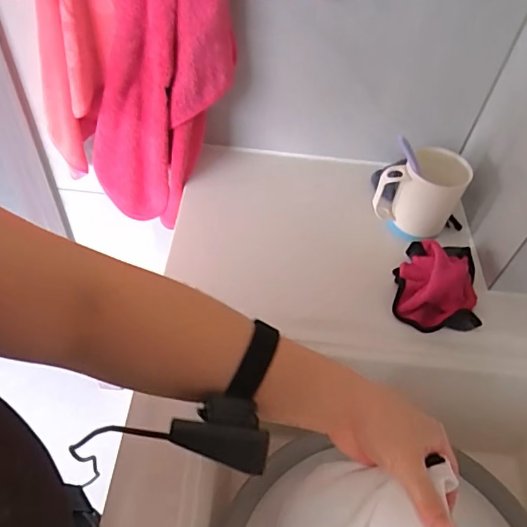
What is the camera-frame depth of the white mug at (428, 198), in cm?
63.1
